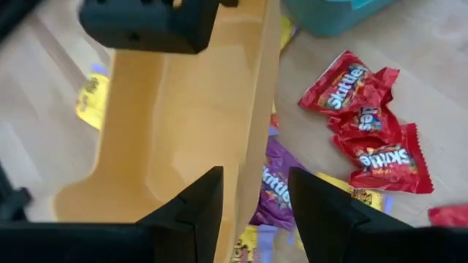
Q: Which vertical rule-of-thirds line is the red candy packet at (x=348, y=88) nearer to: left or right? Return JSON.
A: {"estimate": "right"}
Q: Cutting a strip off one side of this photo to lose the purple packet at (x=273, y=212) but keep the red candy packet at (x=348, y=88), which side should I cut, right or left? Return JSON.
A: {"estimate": "left"}
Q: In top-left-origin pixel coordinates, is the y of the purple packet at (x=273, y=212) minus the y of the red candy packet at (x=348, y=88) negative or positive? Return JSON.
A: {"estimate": "positive"}
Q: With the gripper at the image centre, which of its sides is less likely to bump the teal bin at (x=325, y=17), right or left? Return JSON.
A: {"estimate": "left"}
